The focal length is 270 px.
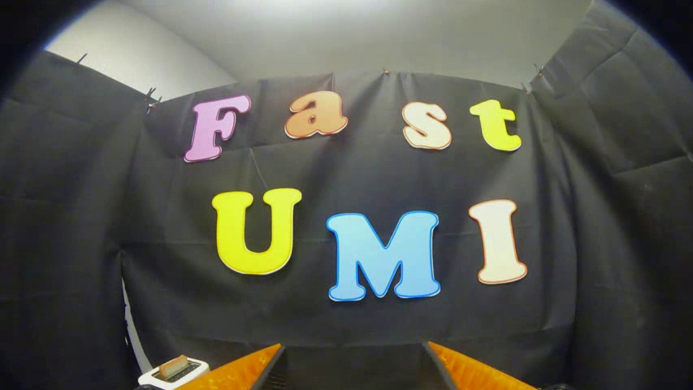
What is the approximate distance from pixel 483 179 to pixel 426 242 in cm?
30.5

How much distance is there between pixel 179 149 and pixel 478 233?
1138 millimetres

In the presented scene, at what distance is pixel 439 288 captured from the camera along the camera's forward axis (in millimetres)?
659

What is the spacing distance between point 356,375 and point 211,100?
51.32 inches

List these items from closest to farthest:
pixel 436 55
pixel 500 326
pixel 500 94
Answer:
pixel 500 326 < pixel 500 94 < pixel 436 55

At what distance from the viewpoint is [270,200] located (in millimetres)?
796

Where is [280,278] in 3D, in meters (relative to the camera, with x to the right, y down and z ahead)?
(-0.193, 0.269, 0.716)

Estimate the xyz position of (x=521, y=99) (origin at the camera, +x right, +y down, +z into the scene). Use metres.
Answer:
(0.700, -0.500, 0.868)

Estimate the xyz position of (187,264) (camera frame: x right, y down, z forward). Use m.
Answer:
(-0.542, 0.240, 0.755)

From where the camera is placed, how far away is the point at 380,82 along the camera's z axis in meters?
0.925

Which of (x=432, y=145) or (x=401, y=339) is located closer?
(x=401, y=339)

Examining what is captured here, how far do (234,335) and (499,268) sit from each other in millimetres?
844

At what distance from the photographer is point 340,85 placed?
934 millimetres

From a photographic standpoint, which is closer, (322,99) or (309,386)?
(309,386)

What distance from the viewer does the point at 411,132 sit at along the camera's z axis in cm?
84.2

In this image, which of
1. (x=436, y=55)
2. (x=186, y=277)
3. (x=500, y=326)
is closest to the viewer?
(x=500, y=326)

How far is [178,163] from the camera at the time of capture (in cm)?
90.0

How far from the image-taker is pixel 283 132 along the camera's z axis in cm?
88.5

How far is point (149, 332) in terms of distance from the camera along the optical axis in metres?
0.688

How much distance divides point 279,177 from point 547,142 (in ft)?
3.140

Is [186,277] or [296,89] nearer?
[186,277]

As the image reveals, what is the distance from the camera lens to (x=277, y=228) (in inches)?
30.07

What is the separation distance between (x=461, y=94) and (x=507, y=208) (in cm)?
52.5
